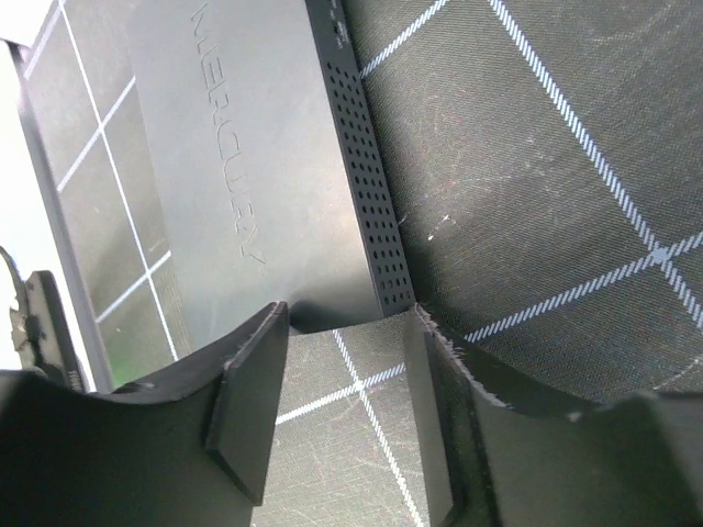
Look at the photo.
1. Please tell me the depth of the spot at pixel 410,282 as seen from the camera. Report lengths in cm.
approximately 14.9 cm
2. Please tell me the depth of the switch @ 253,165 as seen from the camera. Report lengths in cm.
approximately 15.7 cm
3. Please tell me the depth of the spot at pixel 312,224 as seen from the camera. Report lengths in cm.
approximately 14.4 cm
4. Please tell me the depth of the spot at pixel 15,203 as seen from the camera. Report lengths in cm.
approximately 34.6 cm
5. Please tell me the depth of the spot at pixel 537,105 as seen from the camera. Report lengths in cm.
approximately 12.8 cm
